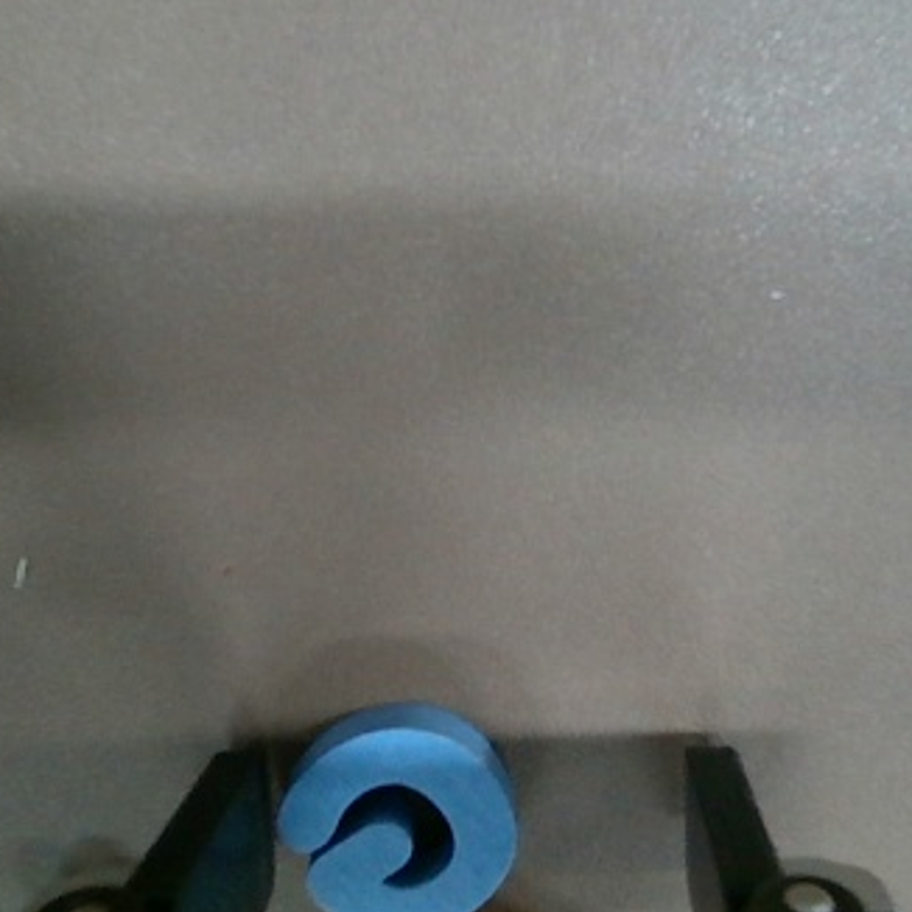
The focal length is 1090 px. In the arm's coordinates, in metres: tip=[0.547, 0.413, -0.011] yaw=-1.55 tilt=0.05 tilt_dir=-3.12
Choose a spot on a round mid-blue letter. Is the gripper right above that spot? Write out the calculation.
Round mid-blue letter: pixel (398, 815)
Going straight down, the gripper lands at: (475, 795)
Error right in the image ≈ -0.010 m
Error up in the image ≈ 0.006 m
Image right, in the arm's axes = (cos(yaw), sin(yaw)) = (cos(-1.55), sin(-1.55)) = (0.021, -1.000)
Image up, in the arm's axes = (-sin(yaw), cos(yaw)) = (1.000, 0.021)
Move = error right * image right + error up * image up = -0.010 * (0.021, -1.000) + 0.006 * (1.000, 0.021) = (0.006, 0.010) m
Target = tip + move = (0.547, 0.413) + (0.006, 0.010) = (0.553, 0.423) m
Length of the move = sqrt(0.006^2 + 0.010^2) = 0.012 m
Lined up (within 0.02 m)? 0.012 < 0.02, so yes
